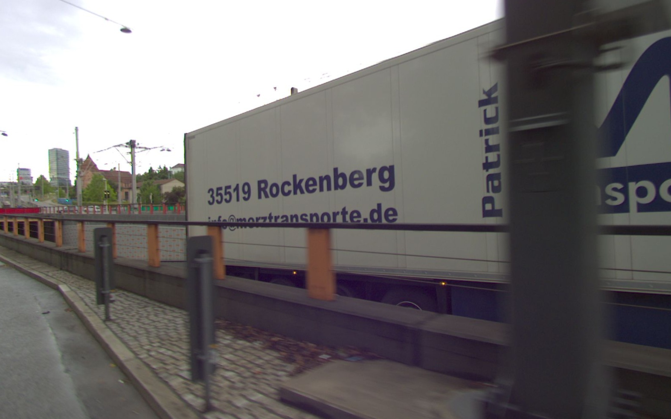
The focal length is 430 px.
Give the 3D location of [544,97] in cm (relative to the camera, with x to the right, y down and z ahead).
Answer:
(98, -51, 206)

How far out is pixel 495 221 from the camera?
3048 millimetres

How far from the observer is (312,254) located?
4293mm

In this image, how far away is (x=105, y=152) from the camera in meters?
42.5

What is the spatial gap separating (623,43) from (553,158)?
0.53 m

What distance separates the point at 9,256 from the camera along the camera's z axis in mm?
13295

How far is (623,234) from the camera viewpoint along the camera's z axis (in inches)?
160

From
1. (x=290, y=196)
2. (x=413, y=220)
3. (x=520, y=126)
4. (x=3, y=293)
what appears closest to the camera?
(x=520, y=126)

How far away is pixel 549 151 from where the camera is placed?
2041 mm

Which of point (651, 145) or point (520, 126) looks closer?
point (520, 126)

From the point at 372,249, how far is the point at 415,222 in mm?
507

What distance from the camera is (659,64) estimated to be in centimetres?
388

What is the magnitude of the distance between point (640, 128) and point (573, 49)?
2.62 metres

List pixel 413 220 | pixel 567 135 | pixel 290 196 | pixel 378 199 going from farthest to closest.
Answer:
1. pixel 290 196
2. pixel 378 199
3. pixel 413 220
4. pixel 567 135

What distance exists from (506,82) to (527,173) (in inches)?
17.9

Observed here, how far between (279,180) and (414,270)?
290 centimetres

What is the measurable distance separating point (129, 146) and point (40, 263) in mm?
33611

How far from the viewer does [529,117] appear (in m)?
2.11

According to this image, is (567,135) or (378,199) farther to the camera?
(378,199)

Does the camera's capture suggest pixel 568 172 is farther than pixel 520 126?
No

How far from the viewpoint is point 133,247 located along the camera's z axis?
2987 centimetres

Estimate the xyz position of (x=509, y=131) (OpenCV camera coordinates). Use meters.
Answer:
(0.90, -0.39, 2.25)

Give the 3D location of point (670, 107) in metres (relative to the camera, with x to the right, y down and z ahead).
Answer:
(2.87, -0.85, 3.83)
